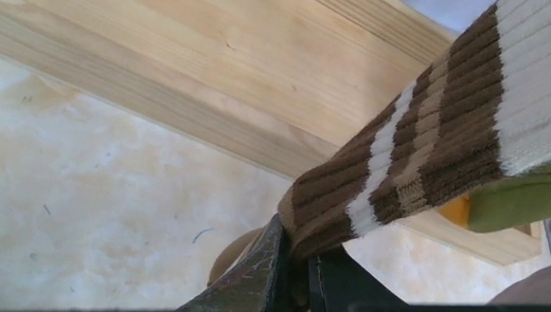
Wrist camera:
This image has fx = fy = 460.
Between the spot at (58, 268) and the spot at (405, 259), the more distant from the lens is the spot at (405, 259).
Looking at the spot at (403, 160) and the spot at (299, 44), the camera sits closer to the spot at (403, 160).
The camera depth at the spot at (150, 32) is 0.398 m.
